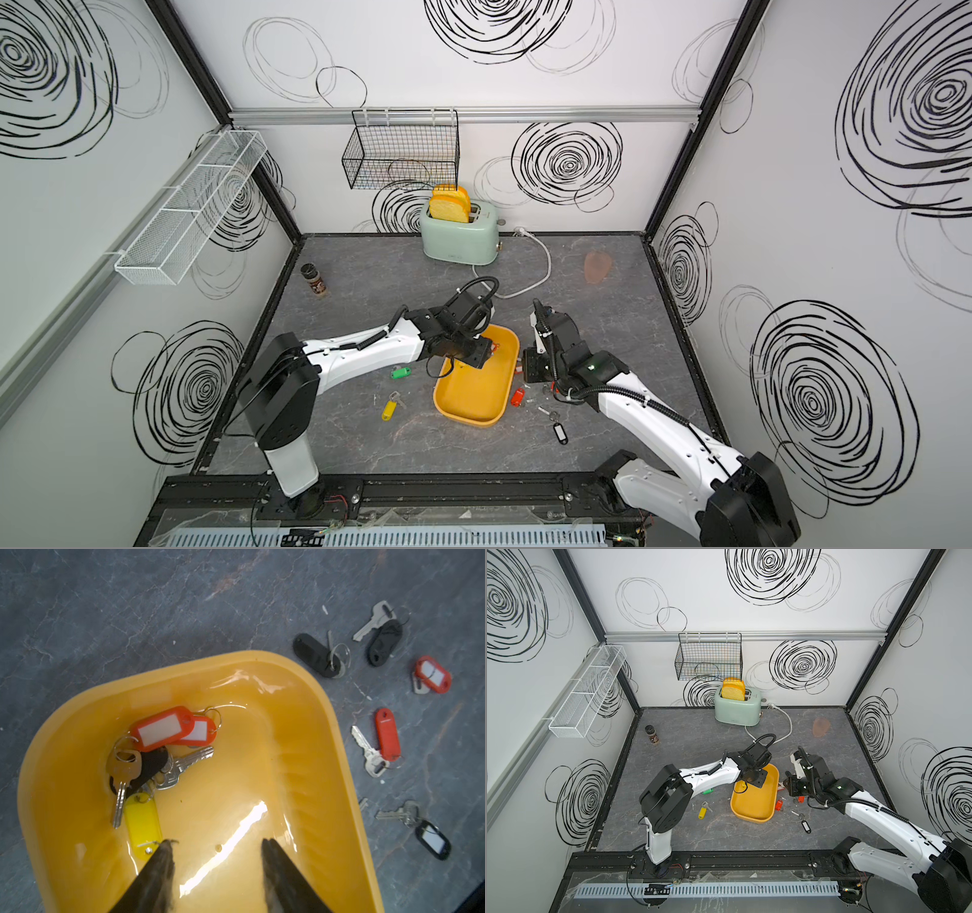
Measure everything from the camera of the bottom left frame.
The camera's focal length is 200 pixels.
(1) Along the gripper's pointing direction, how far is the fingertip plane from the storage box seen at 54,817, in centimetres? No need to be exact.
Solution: 1 centimetre along the approach axis.
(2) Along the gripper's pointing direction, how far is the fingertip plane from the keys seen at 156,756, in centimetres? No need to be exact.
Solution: 7 centimetres along the approach axis.
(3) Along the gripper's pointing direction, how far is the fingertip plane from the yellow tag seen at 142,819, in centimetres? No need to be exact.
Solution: 5 centimetres along the approach axis.
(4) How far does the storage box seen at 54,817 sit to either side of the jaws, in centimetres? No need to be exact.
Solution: My estimate is 8 centimetres left.
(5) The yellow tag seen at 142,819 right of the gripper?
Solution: no
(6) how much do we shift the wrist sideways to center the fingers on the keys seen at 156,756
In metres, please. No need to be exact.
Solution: Something like 0.05 metres left.
